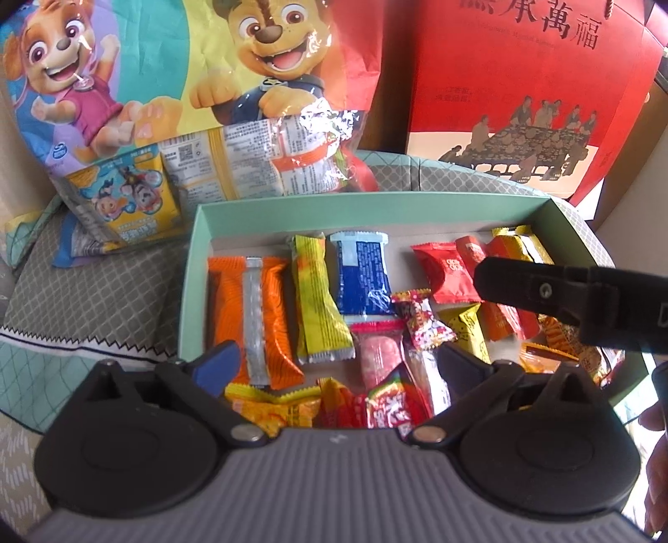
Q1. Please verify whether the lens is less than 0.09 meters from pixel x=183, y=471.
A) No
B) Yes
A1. B

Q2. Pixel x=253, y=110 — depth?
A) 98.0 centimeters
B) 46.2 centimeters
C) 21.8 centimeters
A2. C

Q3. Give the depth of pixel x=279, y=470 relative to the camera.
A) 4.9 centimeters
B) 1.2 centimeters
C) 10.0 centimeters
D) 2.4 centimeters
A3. A

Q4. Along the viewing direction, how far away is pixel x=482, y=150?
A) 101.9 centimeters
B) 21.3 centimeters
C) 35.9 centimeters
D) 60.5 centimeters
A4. C

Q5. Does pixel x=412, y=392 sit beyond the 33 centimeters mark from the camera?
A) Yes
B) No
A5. B

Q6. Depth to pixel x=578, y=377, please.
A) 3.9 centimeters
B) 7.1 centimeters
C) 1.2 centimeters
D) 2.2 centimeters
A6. B

